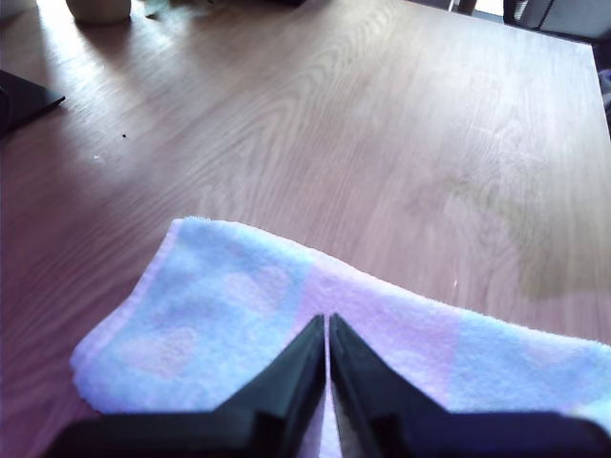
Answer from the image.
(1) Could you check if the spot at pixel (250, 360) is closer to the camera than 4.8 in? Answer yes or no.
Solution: No
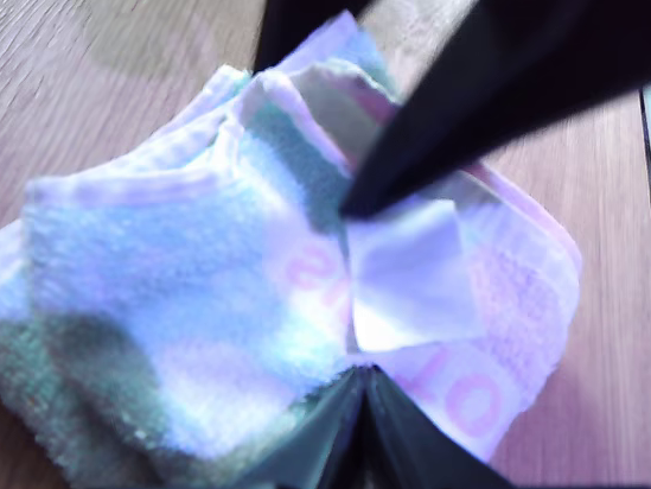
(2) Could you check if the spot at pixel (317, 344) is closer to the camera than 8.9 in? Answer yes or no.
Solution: Yes
